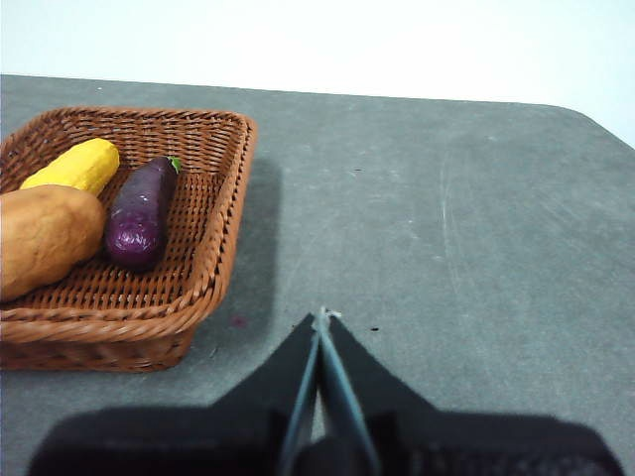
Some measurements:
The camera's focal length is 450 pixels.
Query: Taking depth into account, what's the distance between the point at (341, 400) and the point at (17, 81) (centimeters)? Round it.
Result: 78 cm
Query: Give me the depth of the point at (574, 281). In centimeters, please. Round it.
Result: 35 cm
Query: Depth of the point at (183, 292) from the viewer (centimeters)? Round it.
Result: 30 cm
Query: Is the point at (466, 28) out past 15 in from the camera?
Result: yes
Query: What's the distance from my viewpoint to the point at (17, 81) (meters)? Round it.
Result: 0.66 m
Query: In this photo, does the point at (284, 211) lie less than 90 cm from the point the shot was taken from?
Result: yes
